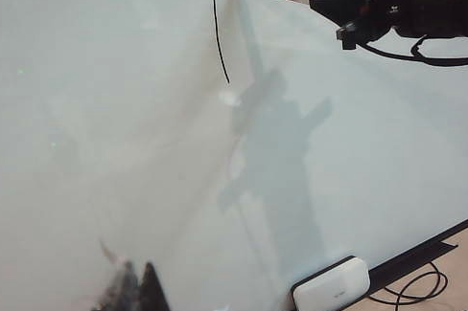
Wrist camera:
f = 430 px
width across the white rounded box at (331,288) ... 6.6 centimeters
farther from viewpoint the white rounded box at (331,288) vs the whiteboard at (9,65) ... the white rounded box
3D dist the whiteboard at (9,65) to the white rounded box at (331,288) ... 57.3 centimeters
